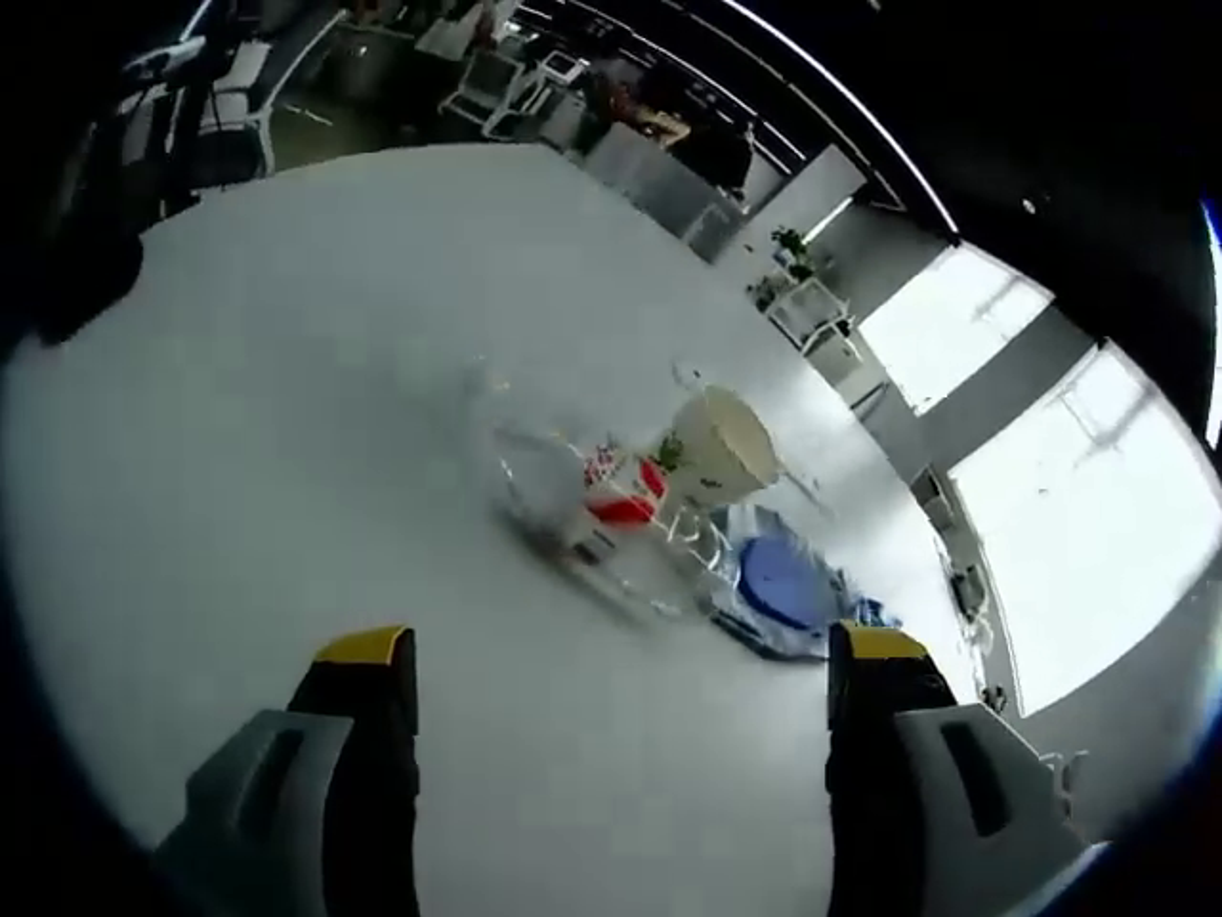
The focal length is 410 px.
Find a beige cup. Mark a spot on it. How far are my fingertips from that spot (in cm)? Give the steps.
Where the fingertips would meet: pixel (615, 610), depth: about 12.4 cm
Beige cup: pixel (715, 453), depth: about 21.4 cm
Ahead = object depth - fingertip depth = 21.4 - 12.4 = 9.0 cm
Right of the fingertips: about 5.2 cm
Down from the fingertips: about -5.1 cm
Total distance = sqrt(ahead^2 + right^2 + down^2) = sqrt(9.0^2 + 5.2^2 + (-5.1)^2) = 11.6 cm
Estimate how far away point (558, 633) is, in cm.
18.0
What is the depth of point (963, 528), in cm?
182.5
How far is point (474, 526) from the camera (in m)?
0.184
